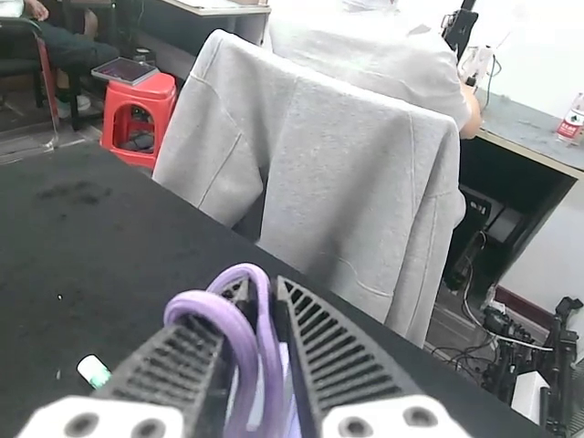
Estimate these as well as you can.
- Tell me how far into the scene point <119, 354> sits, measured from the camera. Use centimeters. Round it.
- Point <119, 354> sits about 45cm away.
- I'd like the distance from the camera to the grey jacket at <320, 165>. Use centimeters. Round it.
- 63cm or so.
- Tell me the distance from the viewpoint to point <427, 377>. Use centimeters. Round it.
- Maybe 50cm.
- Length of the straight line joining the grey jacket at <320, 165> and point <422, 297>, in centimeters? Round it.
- About 26cm.
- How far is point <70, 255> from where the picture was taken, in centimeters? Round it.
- Looks like 54cm.
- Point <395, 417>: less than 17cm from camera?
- Yes
